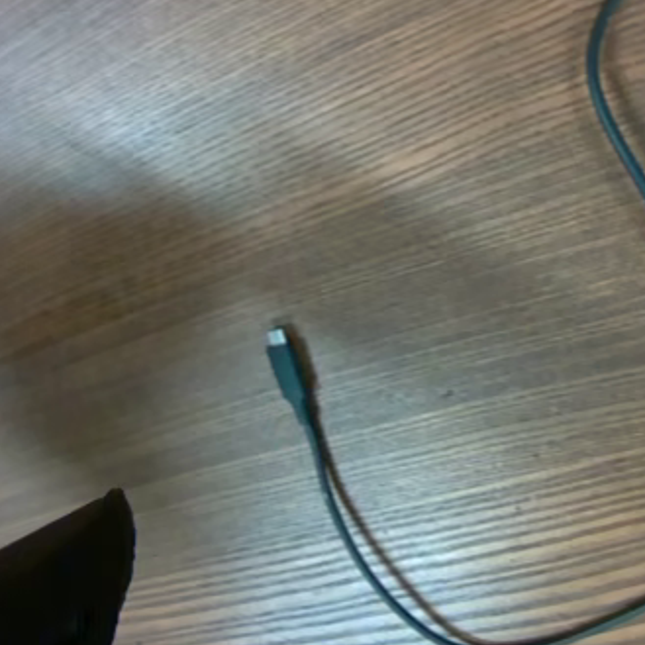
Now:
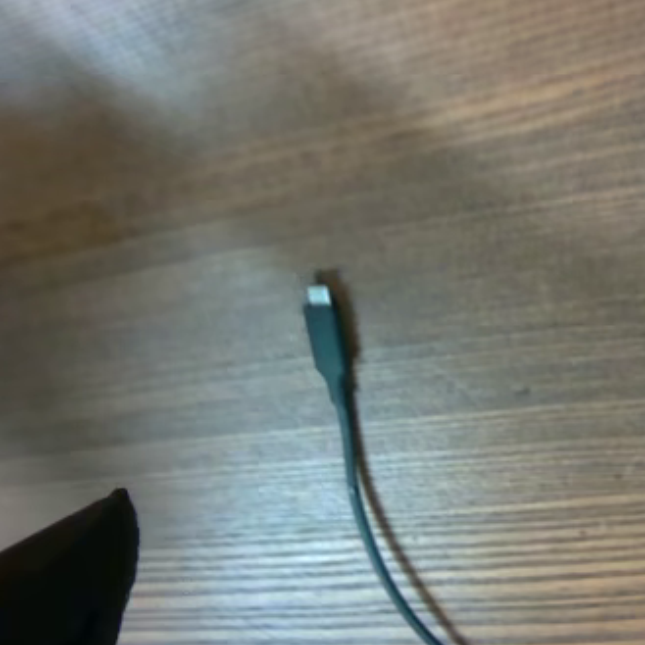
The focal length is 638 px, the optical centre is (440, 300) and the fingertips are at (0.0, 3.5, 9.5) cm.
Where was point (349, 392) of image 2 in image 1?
[313, 413]
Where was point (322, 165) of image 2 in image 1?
[265, 235]
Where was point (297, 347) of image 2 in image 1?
[267, 383]
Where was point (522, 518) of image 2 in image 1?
[467, 502]
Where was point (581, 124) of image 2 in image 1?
[449, 177]
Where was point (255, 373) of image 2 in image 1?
[239, 408]
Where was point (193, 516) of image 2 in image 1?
[208, 537]
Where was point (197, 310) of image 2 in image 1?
[187, 364]
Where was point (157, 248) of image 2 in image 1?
[151, 318]
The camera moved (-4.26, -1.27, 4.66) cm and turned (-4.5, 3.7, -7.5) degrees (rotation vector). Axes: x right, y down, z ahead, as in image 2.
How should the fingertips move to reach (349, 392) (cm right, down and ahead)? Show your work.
Match in image 1: (313, 413)
Lens distortion: small
Corrected for the turn = (313, 413) rotated by (4.5, -3.7, 7.5) degrees = (261, 343)
Shift in x = 261 - 349 = -88 px
Pixels from centre = 261 - 440 = -179 px
Depth = (focal length * move right - pixels from centre * move ahead) / shift = (638 * (-4.26) - (-179) * 4.66) / (-88) = (-2717.88 - (-834.14)) / (-88) = -1883.74 / (-88) = 21.4 cm
Right of the camera = (x - centre x) * depth / focal length = (349 - 440) * 21.4 / 638 = -3.1 cm
Down from the camera = (y - centre y) * depth / focal length = (392 - 300) * 21.4 / 638 = 3.1 cm
Offset = (right, down, depth) - fingertips = (-3.1, 3.1, 21.4) - (0.0, 3.5, 9.5) = (-3.1, -0.4, 11.9) cm
Between the fingers? no
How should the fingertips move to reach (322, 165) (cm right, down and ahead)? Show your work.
Match in image 1: (265, 235)
Lens distortion: small
Corrected for the turn = (265, 235) rotated by (4.5, -3.7, 7.5) degrees = (231, 156)
Shift in x = 231 - 322 = -91 px
Pixels from centre = 231 - 440 = -209 px
Depth = (focal length * move right - pixels from centre * move ahead) / shift = (638 * (-4.26) - (-209) * 4.66) / (-91) = (-2717.88 - (-973.94)) / (-91) = -1743.94 / (-91) = 19.2 cm
Right of the camera = (x - centre x) * depth / focal length = (322 - 440) * 19.2 / 638 = -3.6 cm
Down from the camera = (y - centre y) * depth / focal length = (165 - 300) * 19.2 / 638 = -4.1 cm
Offset = (right, down, depth) - fingertips = (-3.6, -4.1, 19.2) - (0.0, 3.5, 9.5) = (-3.6, -7.6, 9.7) cm
Between the fingers? no
